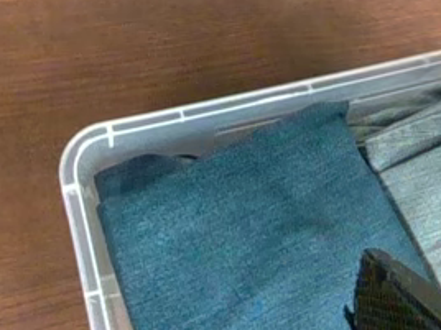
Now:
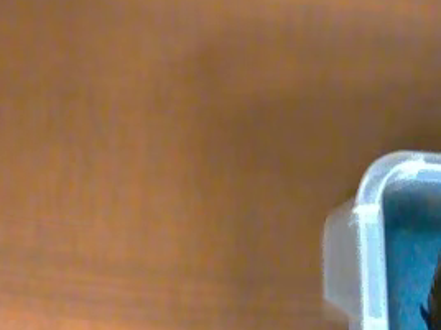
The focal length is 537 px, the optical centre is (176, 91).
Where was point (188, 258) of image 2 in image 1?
out of view
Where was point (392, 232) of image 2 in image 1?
[103, 202]
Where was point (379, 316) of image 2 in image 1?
[96, 289]
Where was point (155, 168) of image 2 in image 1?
out of view
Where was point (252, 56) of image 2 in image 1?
[1, 61]
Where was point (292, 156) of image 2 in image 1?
[59, 148]
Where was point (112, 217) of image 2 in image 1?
out of view
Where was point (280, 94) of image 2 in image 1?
[36, 90]
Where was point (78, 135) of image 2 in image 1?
out of view
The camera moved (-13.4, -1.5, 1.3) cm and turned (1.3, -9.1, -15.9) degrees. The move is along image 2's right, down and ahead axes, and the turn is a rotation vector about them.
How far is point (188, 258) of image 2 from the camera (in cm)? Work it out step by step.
In image 1: out of view, so can't triangulate
Depth ≈ 41.5 cm
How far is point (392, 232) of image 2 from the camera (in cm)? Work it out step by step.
In image 1: (103, 202)
Lens distortion: small
Without the rotation = (103, 202) rotated by (-1.3, 9.1, 15.9) degrees = (159, 201)
Parallax in x = 159 - 392 = -233 px
Pixels from centre = 159 - 176 = -17 px
Depth = (focal length × move right - pixels from centre × move ahead) / parallax = (537 × (-13.4) - (-17) × 1.3) / (-233) = (-7195.8 - (-22.1)) / (-233) = -7173.7 / (-233) = 30.8 cm
